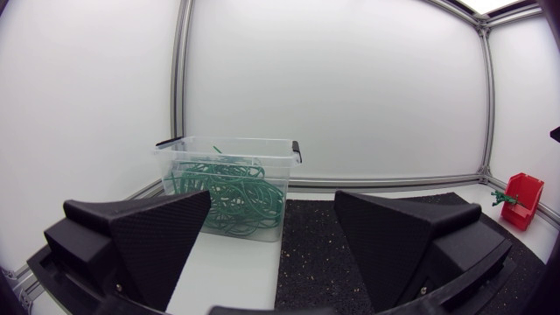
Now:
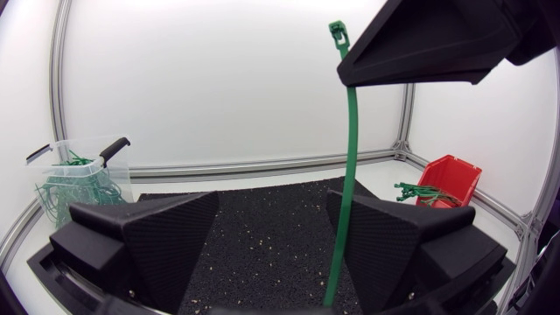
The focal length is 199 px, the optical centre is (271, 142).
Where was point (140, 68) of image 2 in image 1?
[286, 82]
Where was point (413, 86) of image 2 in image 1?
[493, 114]
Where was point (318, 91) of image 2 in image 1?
[430, 119]
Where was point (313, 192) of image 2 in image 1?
[433, 203]
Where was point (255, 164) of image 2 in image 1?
[382, 180]
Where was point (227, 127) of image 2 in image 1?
[363, 145]
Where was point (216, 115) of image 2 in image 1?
[355, 133]
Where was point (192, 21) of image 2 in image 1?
[334, 47]
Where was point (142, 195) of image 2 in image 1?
[288, 200]
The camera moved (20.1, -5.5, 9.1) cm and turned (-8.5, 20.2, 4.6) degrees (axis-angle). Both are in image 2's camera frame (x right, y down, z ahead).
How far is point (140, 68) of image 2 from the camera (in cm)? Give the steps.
Same point in image 1: (286, 82)
Lens distortion: too large to triangulate
Depth by eye ≈ 45.0 cm
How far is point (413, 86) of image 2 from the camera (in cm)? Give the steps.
Same point in image 1: (493, 114)
Lens distortion: too large to triangulate
Depth by eye ≈ 65.7 cm
